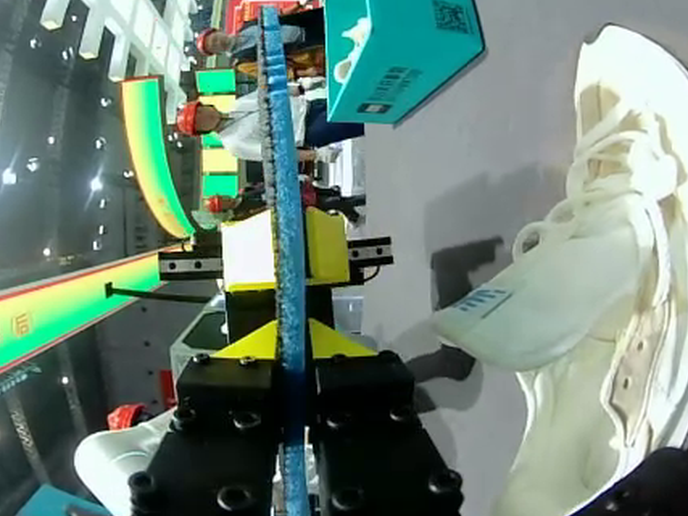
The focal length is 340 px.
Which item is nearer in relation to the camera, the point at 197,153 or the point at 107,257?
the point at 107,257

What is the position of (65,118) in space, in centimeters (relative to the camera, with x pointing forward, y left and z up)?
(419.3, 492.8, 229.9)

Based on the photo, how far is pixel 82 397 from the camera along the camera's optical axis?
4.974 m

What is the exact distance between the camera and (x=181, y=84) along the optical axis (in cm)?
664.0

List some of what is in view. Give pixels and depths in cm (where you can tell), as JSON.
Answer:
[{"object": "shoe", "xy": [642, 295]}, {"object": "insole", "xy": [284, 136], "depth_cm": 9.5}]

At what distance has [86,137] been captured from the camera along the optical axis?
4850mm

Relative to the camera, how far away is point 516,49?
0.855 ft

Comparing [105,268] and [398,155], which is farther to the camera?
[105,268]

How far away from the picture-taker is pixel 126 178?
6.335m

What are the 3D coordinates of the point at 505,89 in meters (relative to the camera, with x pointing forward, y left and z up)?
(0.297, -0.175, 0.164)

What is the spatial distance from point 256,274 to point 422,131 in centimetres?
48.9

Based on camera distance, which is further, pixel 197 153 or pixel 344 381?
pixel 197 153

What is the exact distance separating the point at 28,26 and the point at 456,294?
6442 mm

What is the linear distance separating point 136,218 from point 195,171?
182.3cm

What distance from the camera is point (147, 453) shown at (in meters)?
0.382

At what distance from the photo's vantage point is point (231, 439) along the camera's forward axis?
0.067 meters

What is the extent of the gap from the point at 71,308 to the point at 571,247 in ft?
21.935

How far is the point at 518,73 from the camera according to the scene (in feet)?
0.886
